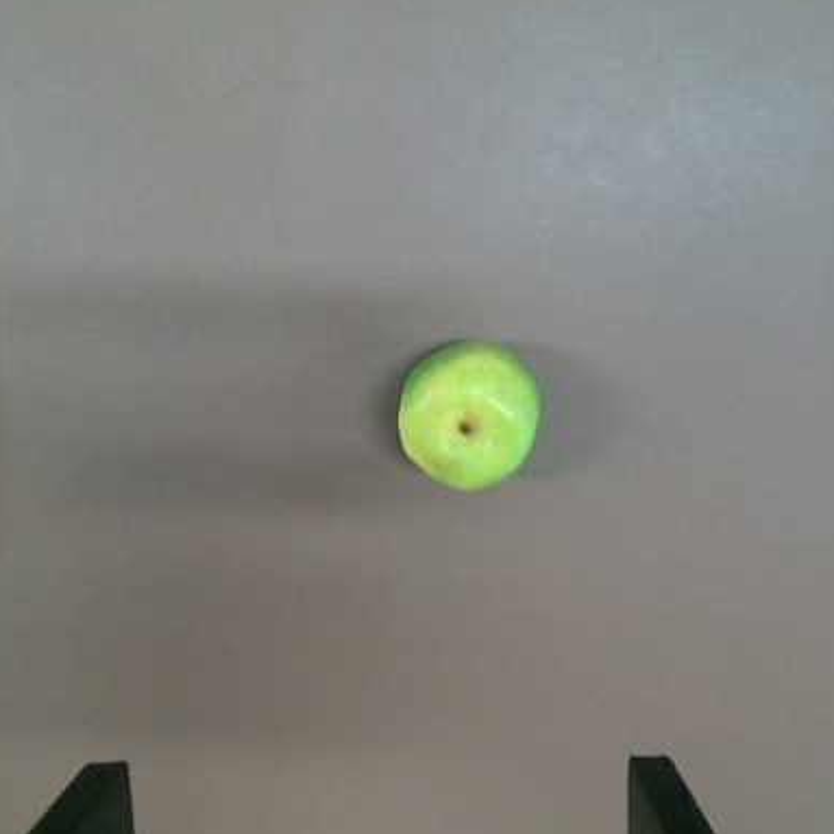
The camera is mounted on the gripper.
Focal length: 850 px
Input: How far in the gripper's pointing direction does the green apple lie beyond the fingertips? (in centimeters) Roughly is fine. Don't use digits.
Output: Twenty-eight centimetres
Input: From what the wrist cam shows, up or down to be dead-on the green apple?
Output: Up
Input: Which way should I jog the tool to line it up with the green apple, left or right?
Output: Right
